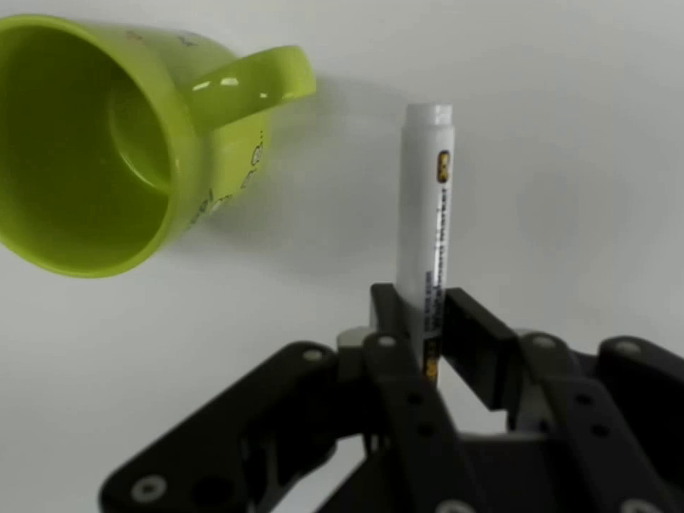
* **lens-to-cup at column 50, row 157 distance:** 21 cm.
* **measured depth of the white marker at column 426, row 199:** 15 cm.
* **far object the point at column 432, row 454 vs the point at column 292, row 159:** The point at column 292, row 159.
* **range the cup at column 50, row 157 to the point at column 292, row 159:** 10 cm.
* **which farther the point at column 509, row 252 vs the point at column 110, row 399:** The point at column 110, row 399.
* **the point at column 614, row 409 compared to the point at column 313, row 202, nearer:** The point at column 614, row 409.
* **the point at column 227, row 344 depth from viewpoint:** 30 cm.
